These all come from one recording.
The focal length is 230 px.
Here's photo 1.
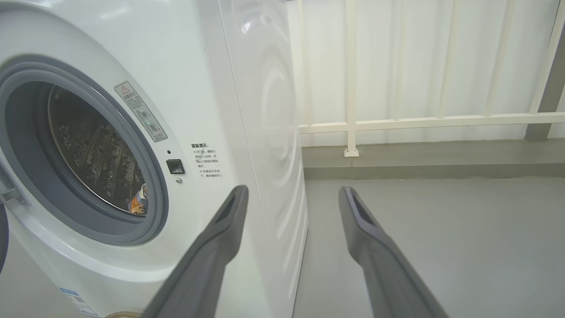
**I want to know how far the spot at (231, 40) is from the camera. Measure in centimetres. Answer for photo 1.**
Looking through the camera, the spot at (231, 40) is about 27.7 cm away.

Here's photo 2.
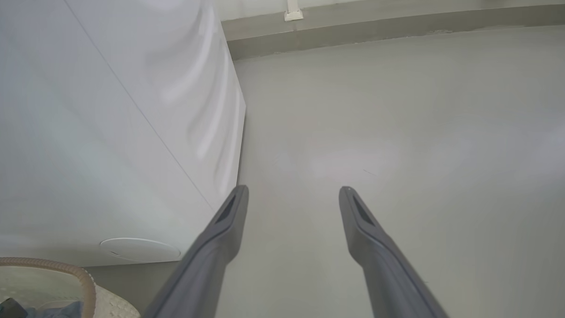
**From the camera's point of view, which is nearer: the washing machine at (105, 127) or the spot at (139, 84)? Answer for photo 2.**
In the comparison between the washing machine at (105, 127) and the spot at (139, 84), the closer to the camera is the washing machine at (105, 127).

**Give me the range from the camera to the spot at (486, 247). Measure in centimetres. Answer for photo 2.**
The spot at (486, 247) has a depth from the camera of 32.8 cm.

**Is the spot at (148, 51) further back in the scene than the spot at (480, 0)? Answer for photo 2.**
No

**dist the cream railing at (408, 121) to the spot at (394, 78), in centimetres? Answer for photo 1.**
Going straight from the cream railing at (408, 121) to the spot at (394, 78) covers 20.5 cm.

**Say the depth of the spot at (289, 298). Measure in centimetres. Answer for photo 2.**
The spot at (289, 298) sits 33.4 cm from the camera.

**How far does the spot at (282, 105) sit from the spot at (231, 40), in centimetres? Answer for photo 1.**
The spot at (282, 105) lies at a distance from the spot at (231, 40) of about 23.2 cm.

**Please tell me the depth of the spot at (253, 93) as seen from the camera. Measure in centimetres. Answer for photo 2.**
The distance between the lens and the spot at (253, 93) is 76.7 cm.

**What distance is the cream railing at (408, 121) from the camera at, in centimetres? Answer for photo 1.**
The cream railing at (408, 121) sits 107.4 cm from the camera.

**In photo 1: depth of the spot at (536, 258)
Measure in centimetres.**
From the lens, the spot at (536, 258) is about 55.9 cm away.

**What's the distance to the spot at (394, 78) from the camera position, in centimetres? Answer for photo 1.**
The distance from the camera to the spot at (394, 78) is 104.9 cm.

